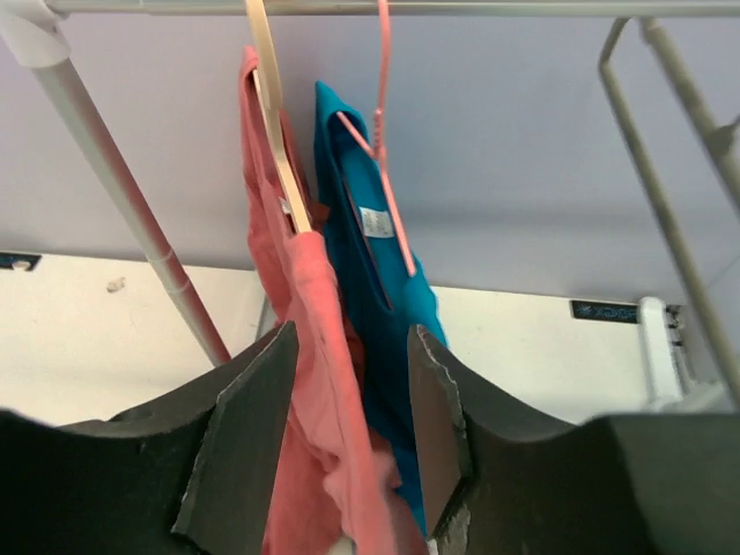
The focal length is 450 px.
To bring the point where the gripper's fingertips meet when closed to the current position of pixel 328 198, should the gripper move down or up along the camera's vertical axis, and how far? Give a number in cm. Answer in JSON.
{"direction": "up", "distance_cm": 9.6}

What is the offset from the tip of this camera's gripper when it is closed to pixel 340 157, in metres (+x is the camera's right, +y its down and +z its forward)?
(-0.018, -0.120, 0.222)

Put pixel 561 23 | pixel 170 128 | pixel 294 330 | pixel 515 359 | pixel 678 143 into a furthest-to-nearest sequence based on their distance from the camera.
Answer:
pixel 515 359 > pixel 170 128 > pixel 678 143 > pixel 561 23 > pixel 294 330

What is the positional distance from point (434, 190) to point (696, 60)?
28.3cm

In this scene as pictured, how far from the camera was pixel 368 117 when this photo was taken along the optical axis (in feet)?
1.62

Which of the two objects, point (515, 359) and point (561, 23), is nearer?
point (561, 23)

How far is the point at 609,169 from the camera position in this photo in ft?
1.69

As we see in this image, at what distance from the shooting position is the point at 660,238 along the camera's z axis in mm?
589

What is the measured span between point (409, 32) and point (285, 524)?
506mm

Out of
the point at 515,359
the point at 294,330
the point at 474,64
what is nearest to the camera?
the point at 294,330

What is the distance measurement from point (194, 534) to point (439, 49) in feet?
1.48

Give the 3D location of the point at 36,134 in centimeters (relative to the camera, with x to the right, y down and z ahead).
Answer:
(-42.6, -19.1, 57.1)

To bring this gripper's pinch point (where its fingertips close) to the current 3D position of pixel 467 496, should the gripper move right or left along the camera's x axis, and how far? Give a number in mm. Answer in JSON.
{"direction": "right", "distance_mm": 21}

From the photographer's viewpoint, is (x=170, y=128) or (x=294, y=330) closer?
(x=294, y=330)

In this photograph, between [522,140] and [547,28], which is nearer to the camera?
[547,28]

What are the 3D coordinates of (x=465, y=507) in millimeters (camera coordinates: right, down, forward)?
(15, 35, 71)

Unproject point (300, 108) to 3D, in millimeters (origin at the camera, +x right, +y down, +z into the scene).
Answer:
(-77, -192, 492)

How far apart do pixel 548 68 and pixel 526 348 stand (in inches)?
14.69

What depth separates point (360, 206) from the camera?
0.35 metres

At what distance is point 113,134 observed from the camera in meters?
0.56

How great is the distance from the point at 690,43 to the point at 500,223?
0.27 m

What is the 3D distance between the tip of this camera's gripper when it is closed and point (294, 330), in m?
0.02

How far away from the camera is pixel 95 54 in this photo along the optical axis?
1.568 feet

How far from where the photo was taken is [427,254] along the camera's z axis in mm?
667

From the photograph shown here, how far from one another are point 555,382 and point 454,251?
0.23m

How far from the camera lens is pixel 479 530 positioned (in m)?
0.07

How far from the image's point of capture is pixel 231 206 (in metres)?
0.65
